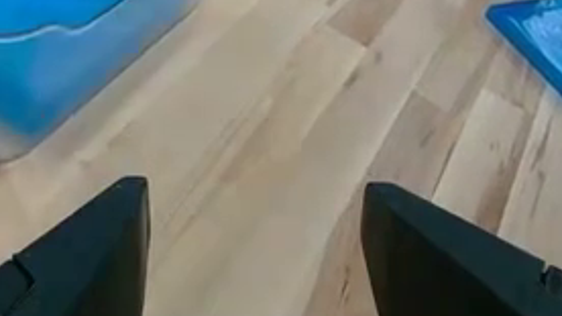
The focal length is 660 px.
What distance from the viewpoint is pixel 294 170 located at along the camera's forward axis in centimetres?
41.8

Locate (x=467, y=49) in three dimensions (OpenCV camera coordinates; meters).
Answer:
(0.152, -0.090, 0.556)

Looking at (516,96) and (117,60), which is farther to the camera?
(516,96)

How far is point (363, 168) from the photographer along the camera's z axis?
1.434 ft

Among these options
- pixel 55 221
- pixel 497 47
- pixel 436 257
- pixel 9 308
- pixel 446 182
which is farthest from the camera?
pixel 497 47

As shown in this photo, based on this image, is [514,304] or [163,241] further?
[163,241]

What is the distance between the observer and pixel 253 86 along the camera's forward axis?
1.482 ft

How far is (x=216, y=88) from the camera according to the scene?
43.9 cm

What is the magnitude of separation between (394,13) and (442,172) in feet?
0.539

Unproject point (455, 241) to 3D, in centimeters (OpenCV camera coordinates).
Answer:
(2.1, 1.0, 8.6)

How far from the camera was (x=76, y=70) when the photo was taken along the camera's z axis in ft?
1.204

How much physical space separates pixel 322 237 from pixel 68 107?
16.7cm

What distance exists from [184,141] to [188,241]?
0.227 feet

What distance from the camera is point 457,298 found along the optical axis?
8.2 centimetres

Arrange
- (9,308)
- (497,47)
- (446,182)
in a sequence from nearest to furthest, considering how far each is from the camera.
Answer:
(9,308), (446,182), (497,47)

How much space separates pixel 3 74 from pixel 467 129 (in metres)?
0.324

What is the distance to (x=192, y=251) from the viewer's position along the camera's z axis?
1.178 ft

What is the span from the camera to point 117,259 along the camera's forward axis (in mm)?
78

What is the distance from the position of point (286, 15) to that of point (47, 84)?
0.220m

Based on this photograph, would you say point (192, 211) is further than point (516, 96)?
No

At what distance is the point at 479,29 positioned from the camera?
58.3cm

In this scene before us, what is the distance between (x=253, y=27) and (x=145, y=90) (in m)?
0.113

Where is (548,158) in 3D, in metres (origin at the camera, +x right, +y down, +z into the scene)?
(0.193, -0.002, 0.504)
